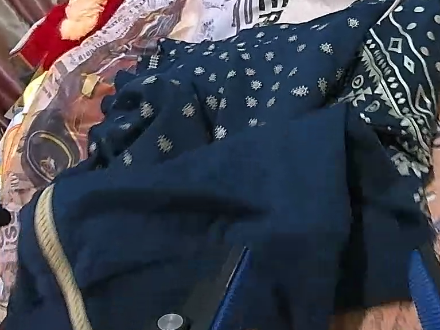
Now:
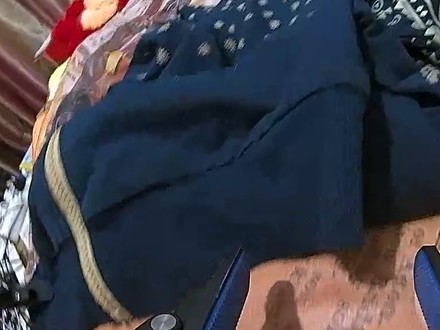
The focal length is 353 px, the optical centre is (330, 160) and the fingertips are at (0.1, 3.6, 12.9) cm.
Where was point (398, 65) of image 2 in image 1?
[379, 178]
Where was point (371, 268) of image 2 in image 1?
out of view
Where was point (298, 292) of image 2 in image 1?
out of view
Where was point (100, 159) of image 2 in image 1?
[92, 231]
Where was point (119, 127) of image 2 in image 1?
[111, 204]
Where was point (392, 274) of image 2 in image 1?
out of view
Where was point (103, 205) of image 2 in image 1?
[94, 277]
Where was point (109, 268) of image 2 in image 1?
out of view
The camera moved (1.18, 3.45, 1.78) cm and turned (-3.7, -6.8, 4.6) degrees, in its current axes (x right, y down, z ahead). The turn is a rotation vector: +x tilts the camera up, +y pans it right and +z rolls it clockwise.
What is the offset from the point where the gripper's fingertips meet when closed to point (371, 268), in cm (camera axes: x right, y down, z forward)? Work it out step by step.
In image 1: out of view, so can't triangulate
Depth by eye ≈ 13.9 cm
Right of the camera ≈ 1.7 cm
Down from the camera ≈ 4.4 cm
From the fingertips = (right, down, depth) - fingertips = (1.7, 4.4, 13.9) - (0.1, 3.6, 12.9) = (1.6, 0.8, 1.0) cm
Between the fingers? maybe
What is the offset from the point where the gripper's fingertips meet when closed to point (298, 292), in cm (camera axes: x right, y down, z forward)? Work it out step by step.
In image 1: out of view, so can't triangulate
Depth by eye ≈ 13.7 cm
Right of the camera ≈ -1.3 cm
Down from the camera ≈ 5.4 cm
From the fingertips = (right, down, depth) - fingertips = (-1.3, 5.4, 13.7) - (0.1, 3.6, 12.9) = (-1.4, 1.8, 0.8) cm
Between the fingers? no
